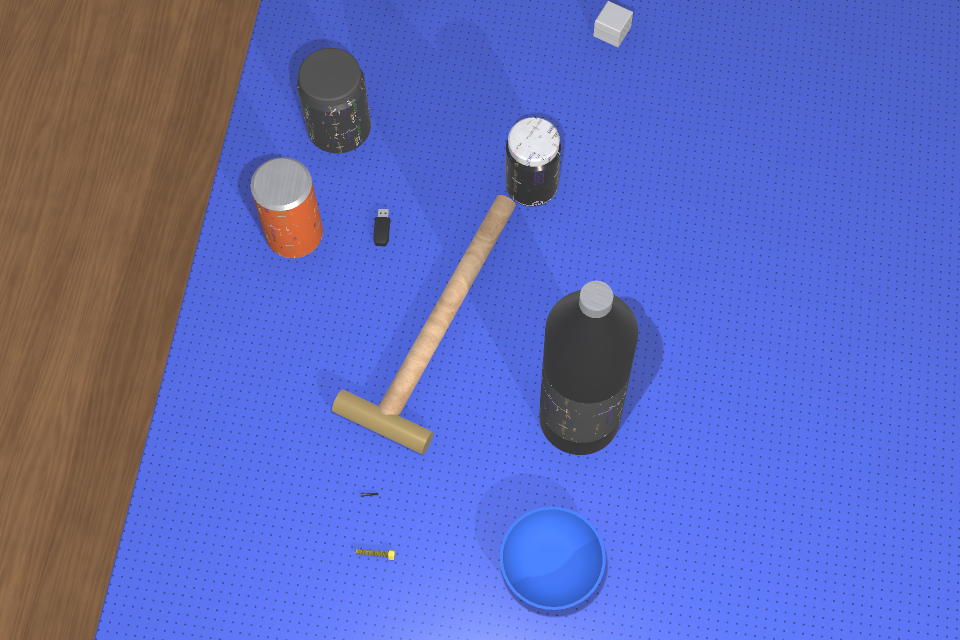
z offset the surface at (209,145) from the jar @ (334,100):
3.5 feet.
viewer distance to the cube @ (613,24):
5.9 feet.
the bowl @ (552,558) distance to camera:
5.2 feet.
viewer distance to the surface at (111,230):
8.8 feet.
